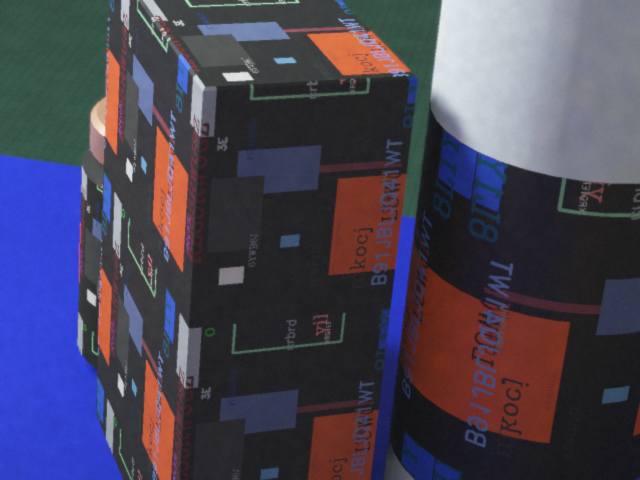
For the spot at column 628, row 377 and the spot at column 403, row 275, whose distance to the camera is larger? The spot at column 403, row 275.
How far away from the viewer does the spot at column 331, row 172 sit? 0.495 m.
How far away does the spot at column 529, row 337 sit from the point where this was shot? 0.502 m.
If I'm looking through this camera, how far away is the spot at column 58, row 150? 2.243 m.
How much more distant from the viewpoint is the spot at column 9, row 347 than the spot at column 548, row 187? 0.191 m.
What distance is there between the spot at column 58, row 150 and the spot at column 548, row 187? 1.809 m.
